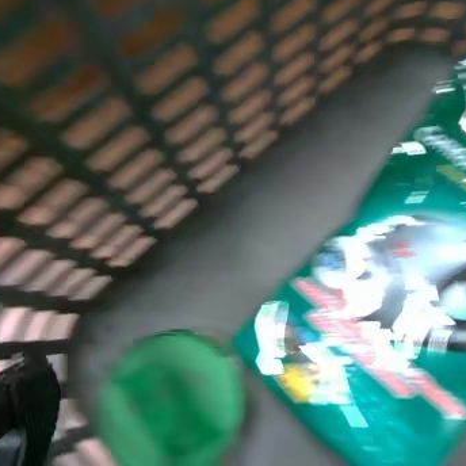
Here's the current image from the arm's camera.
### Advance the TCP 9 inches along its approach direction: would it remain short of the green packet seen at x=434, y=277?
nope

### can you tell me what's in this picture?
a blurry view into a basket with slatted sides, holding a round green object and a shiny green packet with a printed design.

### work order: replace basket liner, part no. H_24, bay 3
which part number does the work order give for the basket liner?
the part number for the basket liner is H_24.

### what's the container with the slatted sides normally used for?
holding or carrying things

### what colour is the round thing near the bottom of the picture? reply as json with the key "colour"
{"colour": "green"}

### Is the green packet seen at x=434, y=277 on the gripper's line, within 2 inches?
nope

